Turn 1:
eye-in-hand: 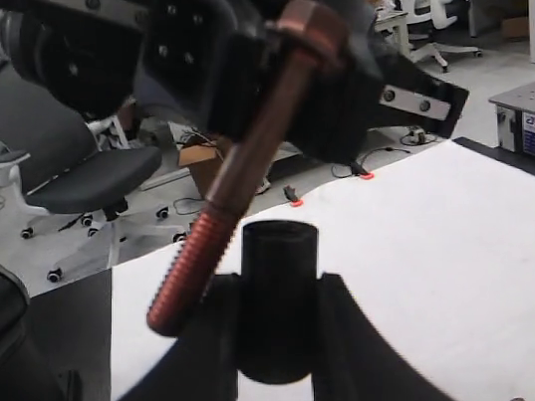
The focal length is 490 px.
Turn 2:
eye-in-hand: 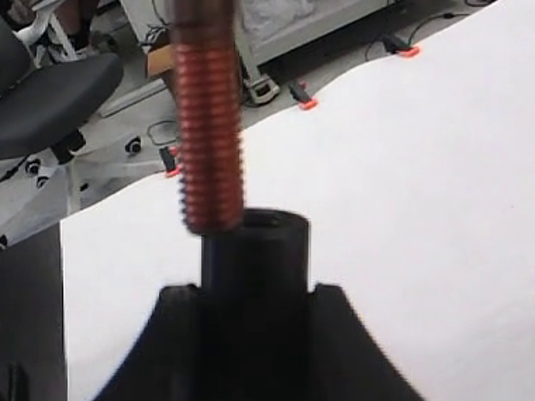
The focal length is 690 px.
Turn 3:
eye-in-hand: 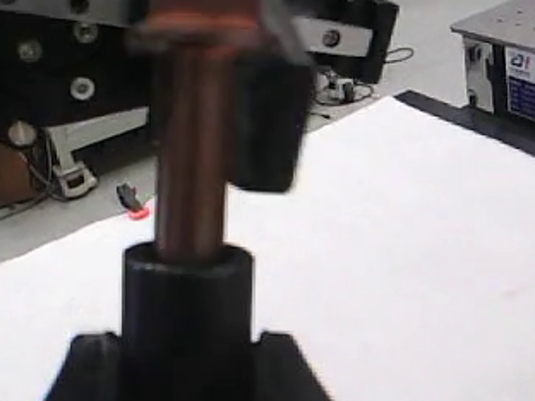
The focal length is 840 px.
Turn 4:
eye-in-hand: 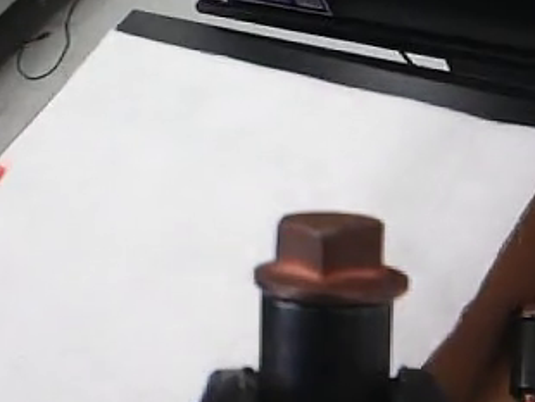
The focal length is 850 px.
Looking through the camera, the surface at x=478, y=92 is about 52 centimetres away.
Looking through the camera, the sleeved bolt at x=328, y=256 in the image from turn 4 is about 11 centimetres away.
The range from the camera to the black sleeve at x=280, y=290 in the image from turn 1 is 11 centimetres.
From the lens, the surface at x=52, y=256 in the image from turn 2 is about 68 centimetres away.
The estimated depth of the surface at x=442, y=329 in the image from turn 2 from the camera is 44 centimetres.
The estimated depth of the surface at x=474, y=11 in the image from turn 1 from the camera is 378 centimetres.
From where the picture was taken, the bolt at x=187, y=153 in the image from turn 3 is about 11 centimetres away.
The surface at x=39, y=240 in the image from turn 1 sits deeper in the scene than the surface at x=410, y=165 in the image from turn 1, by 181 centimetres.
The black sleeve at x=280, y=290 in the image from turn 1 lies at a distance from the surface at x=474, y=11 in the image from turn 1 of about 429 centimetres.
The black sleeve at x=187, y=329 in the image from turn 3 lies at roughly 11 centimetres from the camera.
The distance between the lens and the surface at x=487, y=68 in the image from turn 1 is 330 centimetres.
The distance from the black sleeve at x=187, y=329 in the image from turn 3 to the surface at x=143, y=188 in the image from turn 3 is 229 centimetres.
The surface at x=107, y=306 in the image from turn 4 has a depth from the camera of 55 centimetres.
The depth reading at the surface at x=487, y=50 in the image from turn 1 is 363 centimetres.
